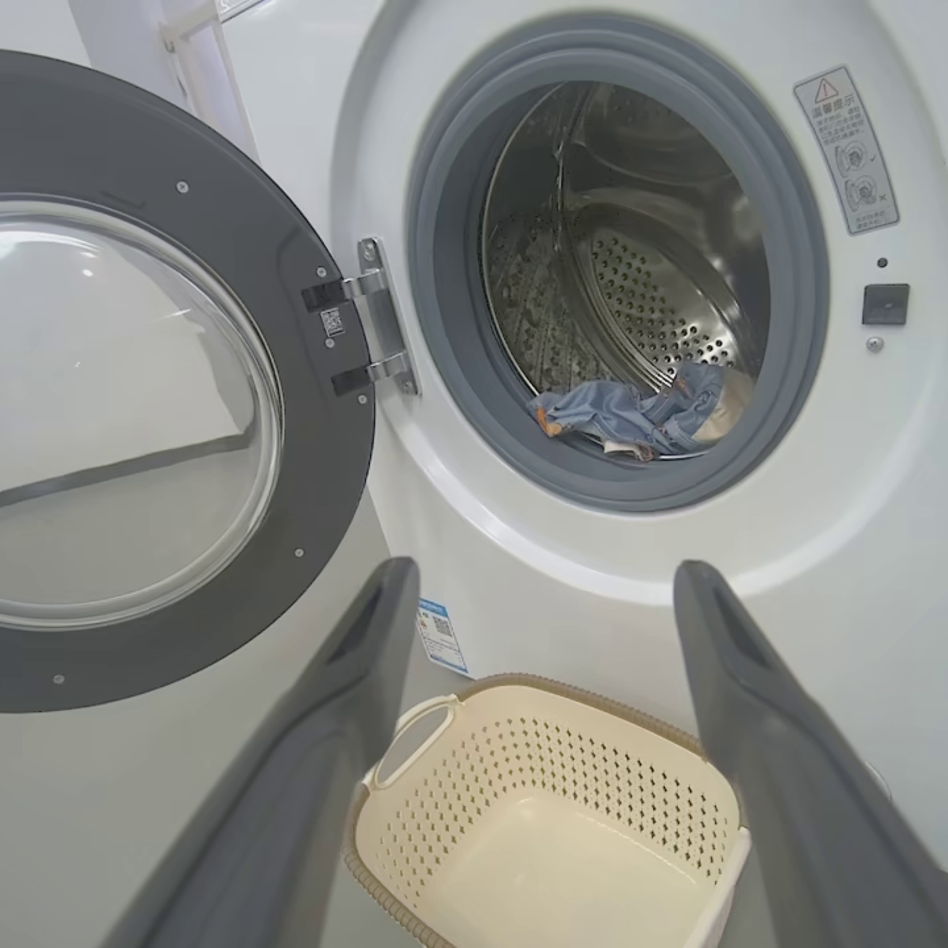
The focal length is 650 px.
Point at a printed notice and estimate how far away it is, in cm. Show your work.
Location: (828, 100)
Opposite edges: (820, 75), (879, 227)
Size in the image = sqrt((879 - 820)**2 + (227 - 75)**2) = 163 px
Actual size ~ 7.9 cm
Distance = focal length * actual size / size in the image = 650 * 7.9 / 163 = 31.5 cm
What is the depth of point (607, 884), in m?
0.573
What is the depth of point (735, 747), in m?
0.080
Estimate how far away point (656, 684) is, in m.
0.584
